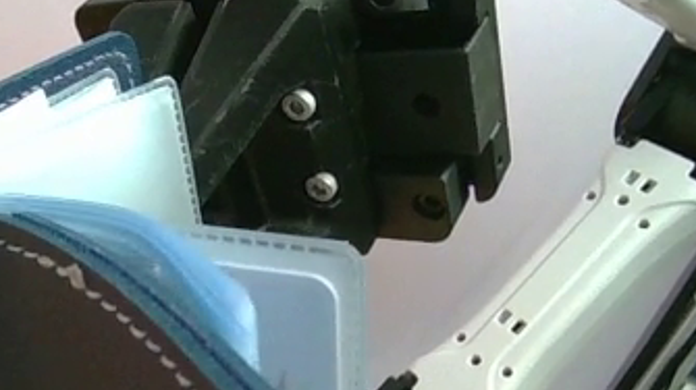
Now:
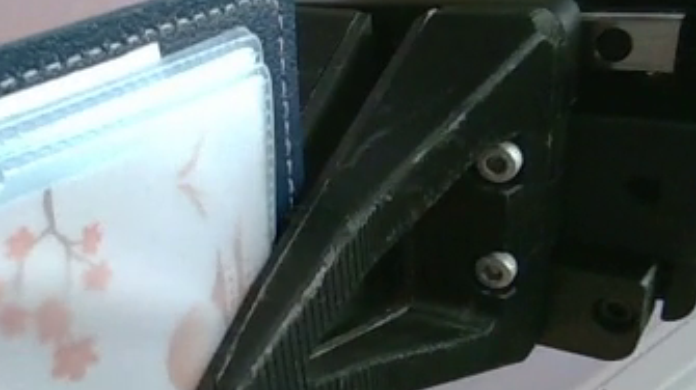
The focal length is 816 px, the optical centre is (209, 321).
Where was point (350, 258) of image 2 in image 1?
moved
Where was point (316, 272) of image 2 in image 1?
moved
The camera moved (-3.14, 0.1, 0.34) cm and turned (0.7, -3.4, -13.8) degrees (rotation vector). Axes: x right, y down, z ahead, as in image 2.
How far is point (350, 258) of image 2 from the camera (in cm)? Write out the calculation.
Match in image 1: it moved, so can't triangulate
Depth by eye ≈ 11.8 cm
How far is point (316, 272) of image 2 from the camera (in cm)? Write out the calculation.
Match in image 1: it moved, so can't triangulate
Depth by eye ≈ 11.4 cm
